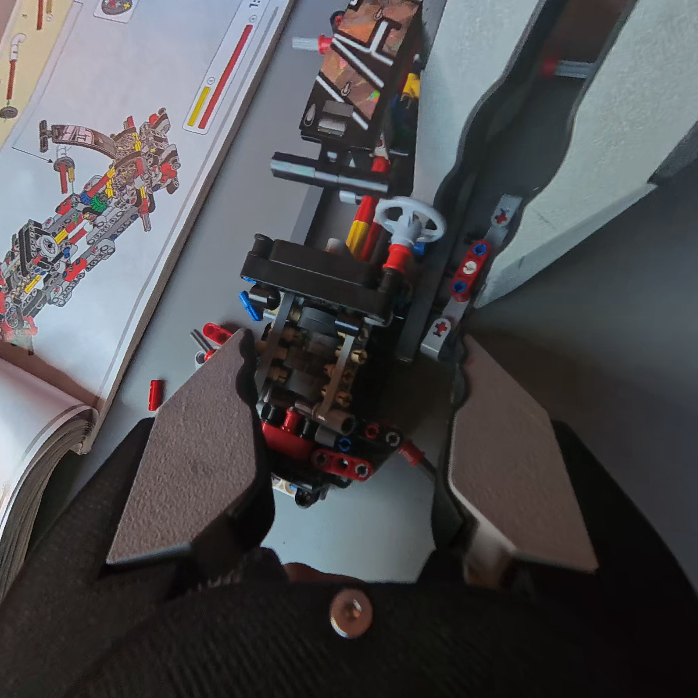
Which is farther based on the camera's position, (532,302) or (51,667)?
(532,302)

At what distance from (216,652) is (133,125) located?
0.259 metres

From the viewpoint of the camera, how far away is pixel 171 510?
6.6 centimetres

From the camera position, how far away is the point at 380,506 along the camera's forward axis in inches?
5.79

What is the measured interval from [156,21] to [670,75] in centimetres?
26.7

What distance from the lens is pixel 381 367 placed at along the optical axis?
14.2 cm

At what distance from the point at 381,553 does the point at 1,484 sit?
0.175 meters

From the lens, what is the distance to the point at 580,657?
4.3 centimetres

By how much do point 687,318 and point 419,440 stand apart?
112 mm

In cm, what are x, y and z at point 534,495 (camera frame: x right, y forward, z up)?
(3.7, 6.8, -2.9)

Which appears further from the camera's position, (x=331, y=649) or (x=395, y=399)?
(x=395, y=399)

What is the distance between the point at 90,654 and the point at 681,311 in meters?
0.193

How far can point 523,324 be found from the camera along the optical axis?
14.6cm

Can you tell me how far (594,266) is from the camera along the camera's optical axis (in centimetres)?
14.4

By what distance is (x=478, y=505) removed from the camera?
0.066 metres

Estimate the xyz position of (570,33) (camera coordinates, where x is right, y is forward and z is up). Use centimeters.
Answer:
(9.9, 16.2, 14.0)

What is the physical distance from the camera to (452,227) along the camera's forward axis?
0.149 m

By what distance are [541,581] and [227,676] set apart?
0.157ft

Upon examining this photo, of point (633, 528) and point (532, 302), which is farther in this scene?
point (532, 302)

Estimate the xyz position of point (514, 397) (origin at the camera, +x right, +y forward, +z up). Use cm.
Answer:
(4.5, 9.5, -1.4)

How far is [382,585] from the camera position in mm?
51
